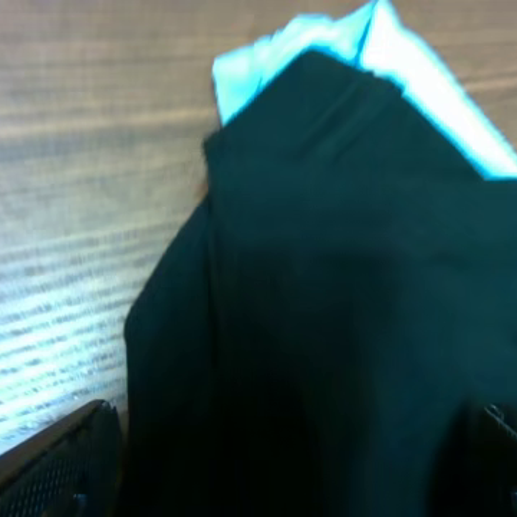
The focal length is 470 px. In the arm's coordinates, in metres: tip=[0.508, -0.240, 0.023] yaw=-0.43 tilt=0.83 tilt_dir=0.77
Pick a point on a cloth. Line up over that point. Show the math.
Cloth: pixel (368, 40)
Where the gripper would land: (271, 426)
Offset right in the image ≈ 0.034 m
Offset up in the image ≈ 0.129 m
Image right, in the arm's axes = (cos(yaw), sin(yaw)) = (cos(-0.43), sin(-0.43)) = (0.909, -0.417)
Image up, in the arm's axes = (-sin(yaw), cos(yaw)) = (0.417, 0.909)
Move = offset right × image right + offset up × image up = 0.034 × (0.909, -0.417) + 0.129 × (0.417, 0.909) = (0.085, 0.103) m
New position = tip + move = (0.508, -0.240) + (0.085, 0.103) = (0.593, -0.137) m
Length of the move = √(0.085² + 0.103²) = 0.134 m
Lined up already (within 0.02 m)? 0.134 ≥ 0.02, so no
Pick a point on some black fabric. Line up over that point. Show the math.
Black fabric: pixel (381, 293)
Where the gripper would land: (271, 426)
Offset right in the image ≈ 0.025 m
Offset up in the image ≈ 0.031 m
Image right, in the arm's axes = (cos(yaw), sin(yaw)) = (cos(-0.43), sin(-0.43)) = (0.909, -0.417)
Image up, in the arm's axes = (-sin(yaw), cos(yaw)) = (0.417, 0.909)
Move = offset right × image right + offset up × image up = 0.025 × (0.909, -0.417) + 0.031 × (0.417, 0.909) = (0.036, 0.018) m
New position = tip + move = (0.508, -0.240) + (0.036, 0.018) = (0.544, -0.222) m
Length of the move = √(0.036² + 0.018²) = 0.040 m
Lined up already (within 0.02 m)? 0.040 ≥ 0.02, so no
